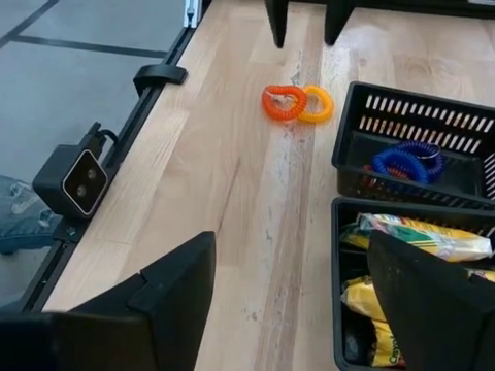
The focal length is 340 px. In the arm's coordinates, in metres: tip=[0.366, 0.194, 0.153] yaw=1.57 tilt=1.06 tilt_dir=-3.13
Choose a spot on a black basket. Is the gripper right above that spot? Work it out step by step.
Black basket: at (489, 180)
Where the gripper would land: (281, 359)
Error right in the image ≈ 0.197 m
Error up in the image ≈ 0.144 m
Image right, in the arm's axes = (cos(yaw), sin(yaw)) = (cos(1.57), sin(1.57)) = (0.001, 1.000)
Image up, in the arm's axes = (-sin(yaw), cos(yaw)) = (-1.000, 0.001)
Move = error right · image right + error up · image up = 0.197 · (0.001, 1.000) + 0.144 · (-1.000, 0.001) = (-0.144, 0.197) m
Target = tip + move = (0.366, 0.194) + (-0.144, 0.197) = (0.222, 0.391) m
Length of the move = √((-0.144)² + 0.197²) = 0.244 m
Lined up (within 0.02 m)? 0.244 ≥ 0.02, so no
